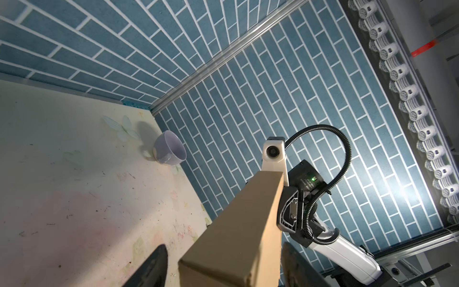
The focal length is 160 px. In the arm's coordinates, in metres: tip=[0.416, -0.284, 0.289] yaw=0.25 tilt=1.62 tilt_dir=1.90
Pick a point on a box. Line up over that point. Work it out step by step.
Box: pixel (236, 236)
Spot straight below the gripper: (221, 250)
Error right in the image ≈ 0.008 m
Error up in the image ≈ 0.012 m
Image right, in the arm's axes = (cos(yaw), sin(yaw)) = (cos(0.25), sin(0.25)) = (0.969, 0.247)
Image up, in the arm's axes = (-sin(yaw), cos(yaw)) = (-0.247, 0.969)
Move = error right × image right + error up × image up = 0.008 × (0.969, 0.247) + 0.012 × (-0.247, 0.969) = (0.005, 0.014) m
Goal = tip + move = (0.416, -0.284) + (0.005, 0.014) = (0.421, -0.270) m
Distance to move = √(0.005² + 0.014²) = 0.015 m
Already lined up (within 0.02 m)? 0.015 < 0.02, so yes
